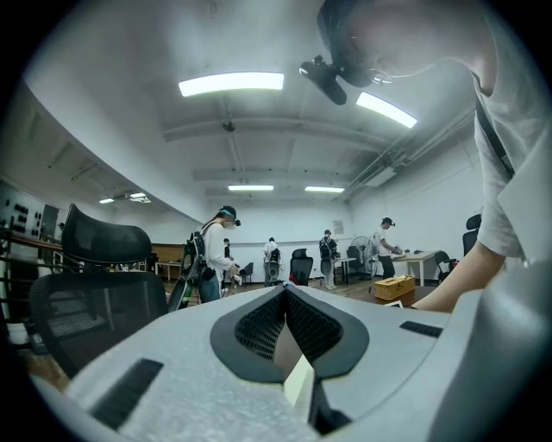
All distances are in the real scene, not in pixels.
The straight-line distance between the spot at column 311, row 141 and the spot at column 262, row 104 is 53.8 in.
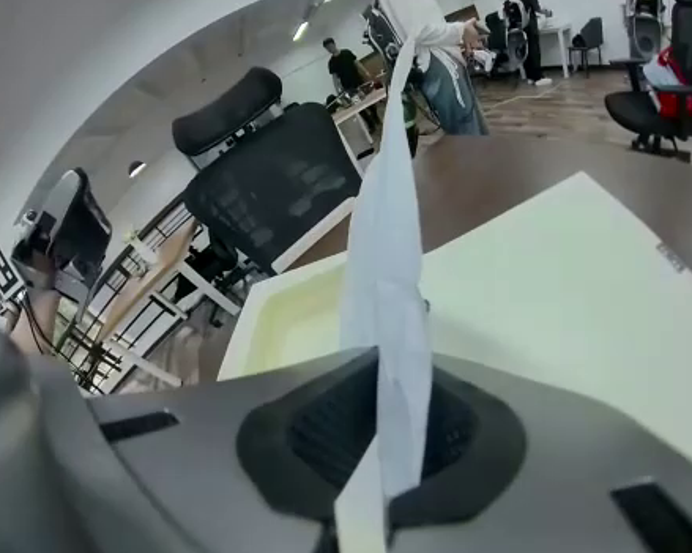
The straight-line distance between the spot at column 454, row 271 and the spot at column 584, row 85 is 145.5 in.
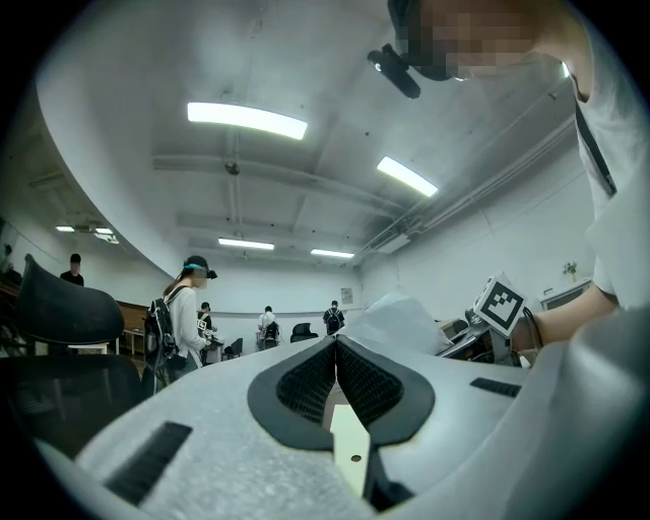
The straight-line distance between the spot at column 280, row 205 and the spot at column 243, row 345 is 146.4 in.
